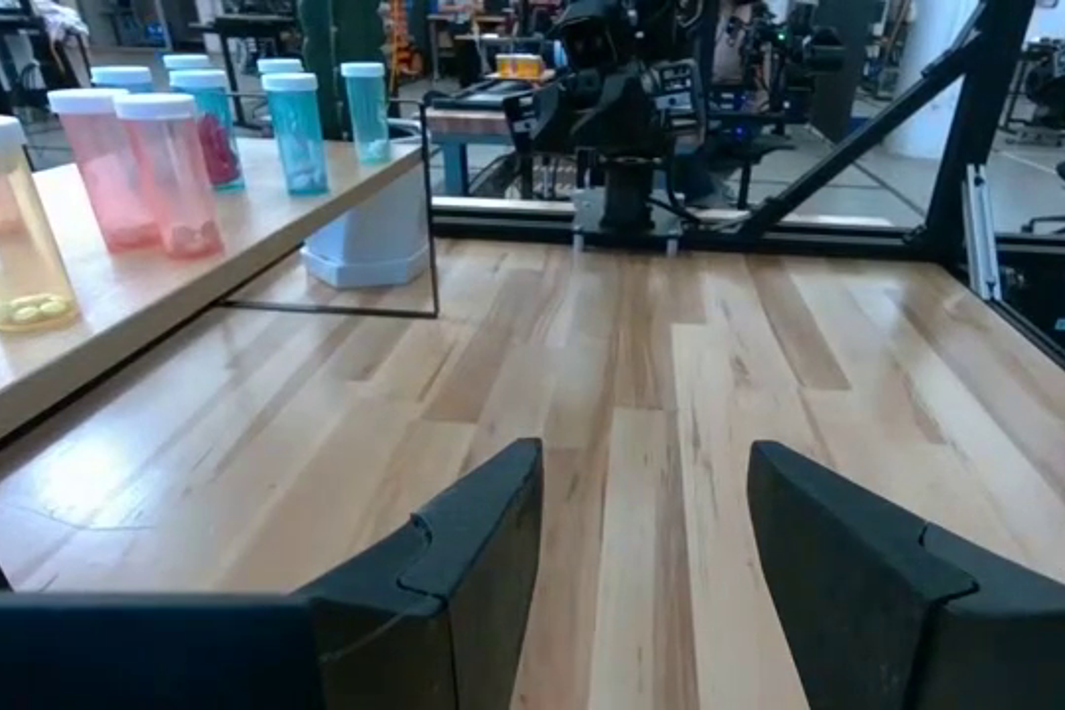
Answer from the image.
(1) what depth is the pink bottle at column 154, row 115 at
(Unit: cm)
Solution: I'd estimate 23.5 centimetres.
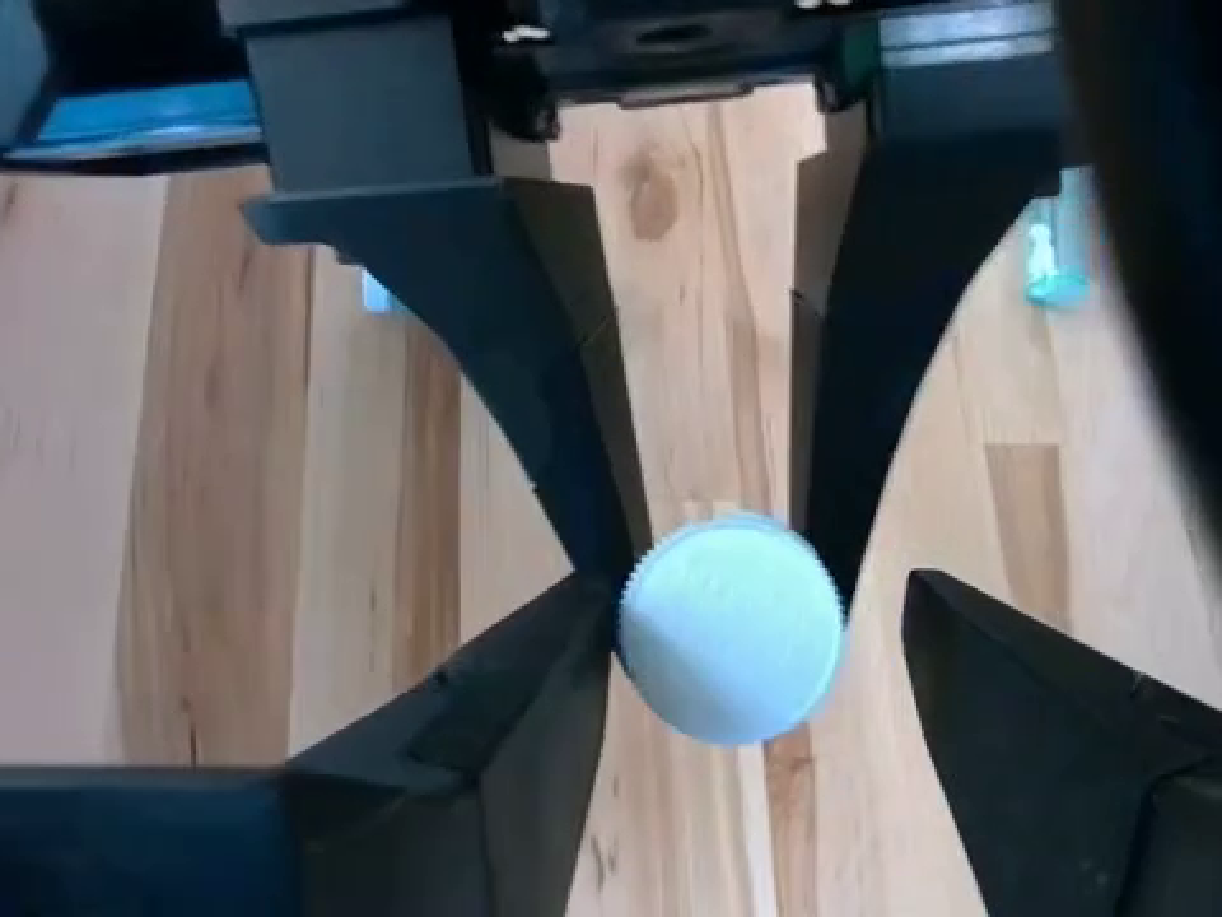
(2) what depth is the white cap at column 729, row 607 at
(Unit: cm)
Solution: I'd estimate 9.4 centimetres.
